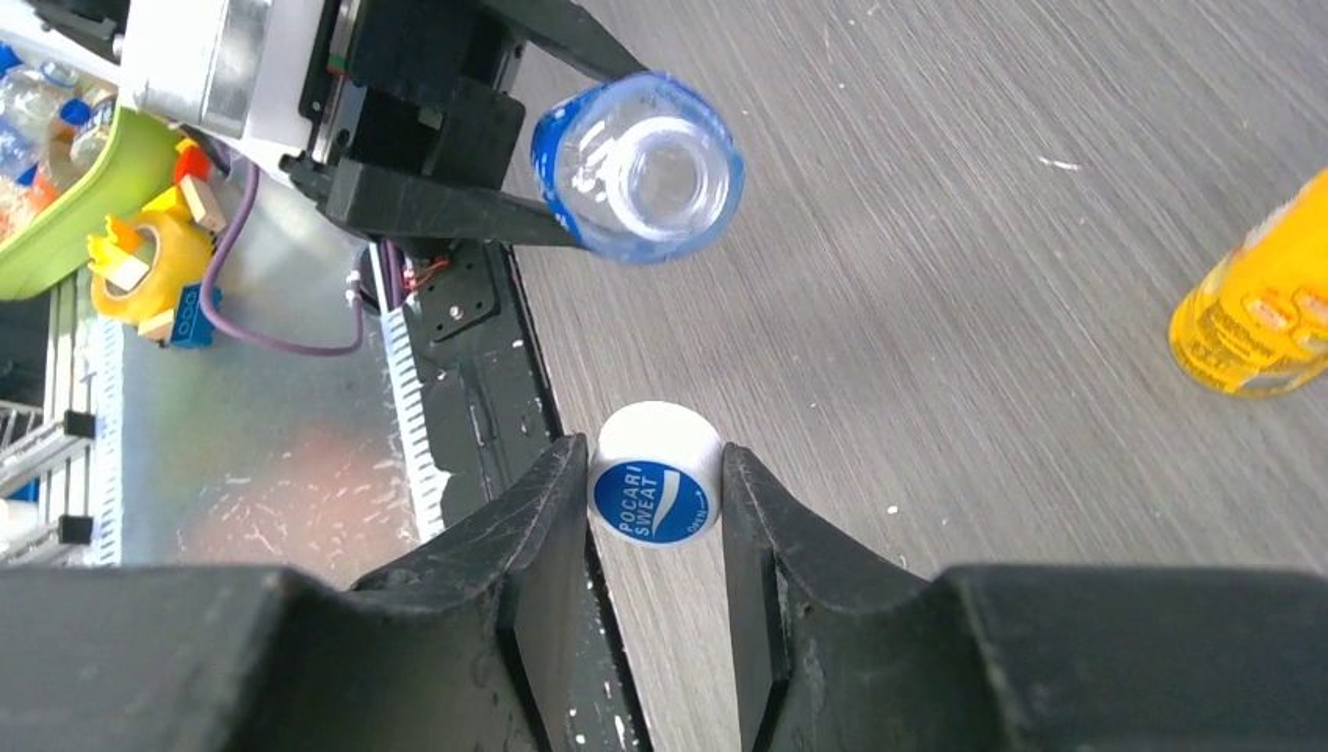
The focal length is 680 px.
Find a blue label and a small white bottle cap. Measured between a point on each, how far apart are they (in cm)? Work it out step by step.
Blue label: pixel (652, 502), depth ~ 13.8 cm
Small white bottle cap: pixel (656, 458), depth ~ 13.4 cm
Offset across the image ~ 0.9 cm
Depth offset = 13.8 - 13.4 = 0.4 cm
Distance = sqrt(offset across the image**2 + depth offset**2) = sqrt(0.9**2 + 0.4**2) = 1.0 cm
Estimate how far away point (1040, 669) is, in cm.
3.1
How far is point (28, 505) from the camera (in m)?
0.715
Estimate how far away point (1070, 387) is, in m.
0.384
